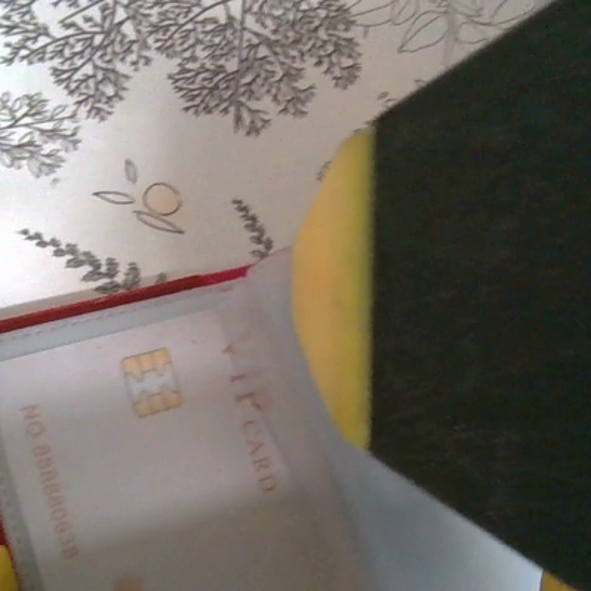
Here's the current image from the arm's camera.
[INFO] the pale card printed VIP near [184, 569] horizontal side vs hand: left
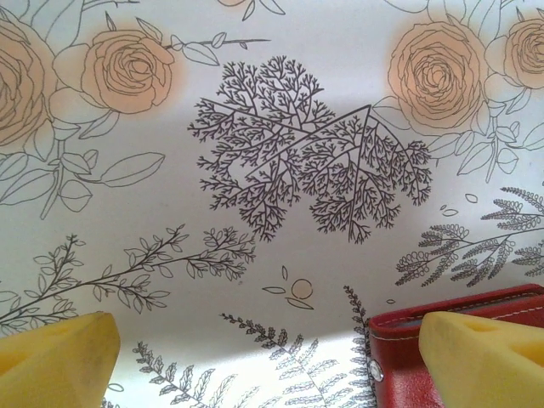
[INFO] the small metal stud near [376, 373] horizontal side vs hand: right
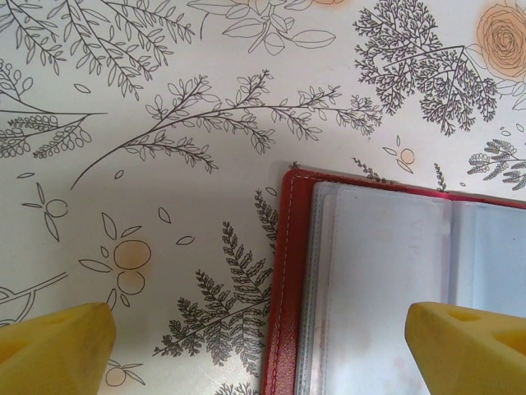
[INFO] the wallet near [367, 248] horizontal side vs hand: right
